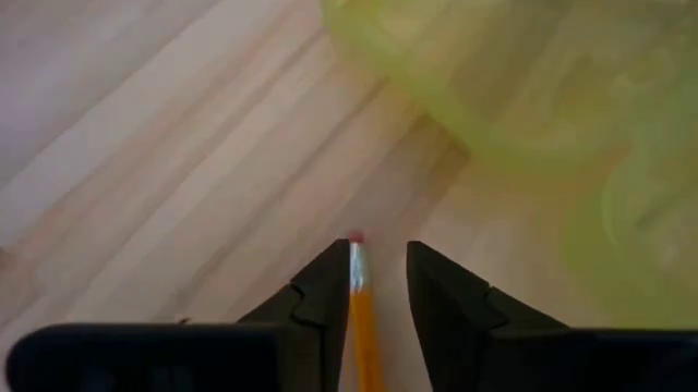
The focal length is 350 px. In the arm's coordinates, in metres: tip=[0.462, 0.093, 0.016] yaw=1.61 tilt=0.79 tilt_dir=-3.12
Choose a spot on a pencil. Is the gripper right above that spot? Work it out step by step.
Pencil: pixel (363, 316)
Where the gripper would land: (378, 277)
Offset right in the picture ~ -0.006 m
Offset up in the picture ~ -0.014 m
Picture right, in the arm's axes = (cos(yaw), sin(yaw)) = (cos(1.61), sin(1.61)) = (-0.039, 0.999)
Picture up, in the arm's axes = (-sin(yaw), cos(yaw)) = (-0.999, -0.039)
Move = offset right * picture right + offset up * picture up = -0.006 * (-0.039, 0.999) + (-0.014) * (-0.999, -0.039) = (0.014, -0.005) m
Target = tip + move = (0.462, 0.093) + (0.014, -0.005) = (0.476, 0.088) m
Length of the move = sqrt(0.014**2 + (-0.005)**2) = 0.015 m
Lined up (within 0.02 m)? 0.015 < 0.02, so yes
